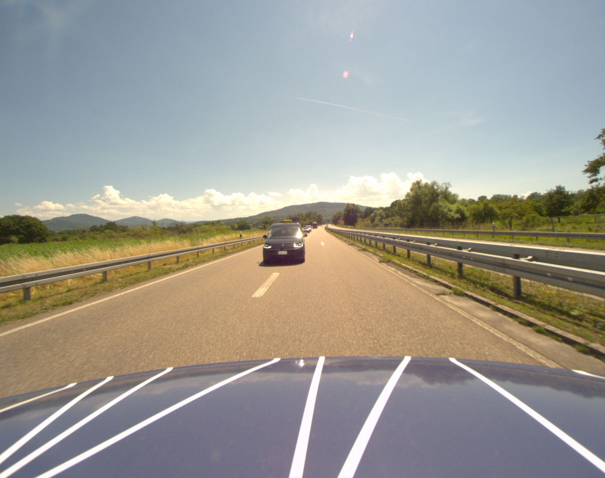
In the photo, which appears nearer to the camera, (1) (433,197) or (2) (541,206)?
(1) (433,197)

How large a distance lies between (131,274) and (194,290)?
447 cm

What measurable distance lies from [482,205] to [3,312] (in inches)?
1944

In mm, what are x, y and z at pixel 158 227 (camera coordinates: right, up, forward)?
(-34830, 2972, 64928)

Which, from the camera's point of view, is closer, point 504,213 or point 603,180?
point 603,180

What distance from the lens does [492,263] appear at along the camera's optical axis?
573 centimetres

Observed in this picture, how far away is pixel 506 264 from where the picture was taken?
535 cm

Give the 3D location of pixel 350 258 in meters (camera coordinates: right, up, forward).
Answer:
(2.47, -0.95, 12.58)

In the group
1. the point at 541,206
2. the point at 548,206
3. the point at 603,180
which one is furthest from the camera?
the point at 548,206

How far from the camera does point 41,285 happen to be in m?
6.35

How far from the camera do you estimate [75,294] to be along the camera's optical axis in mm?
7166

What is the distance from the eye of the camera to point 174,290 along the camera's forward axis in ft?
24.9

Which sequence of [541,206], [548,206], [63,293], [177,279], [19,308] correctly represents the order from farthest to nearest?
[548,206] → [541,206] → [177,279] → [63,293] → [19,308]

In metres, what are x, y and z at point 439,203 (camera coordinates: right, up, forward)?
(27.94, 7.09, 49.04)

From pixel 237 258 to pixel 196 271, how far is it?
395cm

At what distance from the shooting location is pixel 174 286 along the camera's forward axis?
8143 millimetres

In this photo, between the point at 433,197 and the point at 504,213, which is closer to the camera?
the point at 504,213

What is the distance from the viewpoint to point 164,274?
9.97 m

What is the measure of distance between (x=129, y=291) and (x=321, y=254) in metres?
9.63

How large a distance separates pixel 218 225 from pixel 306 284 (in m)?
77.5

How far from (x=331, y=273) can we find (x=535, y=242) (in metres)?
15.0

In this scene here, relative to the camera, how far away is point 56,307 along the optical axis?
20.3ft

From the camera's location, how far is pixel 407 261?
384 inches
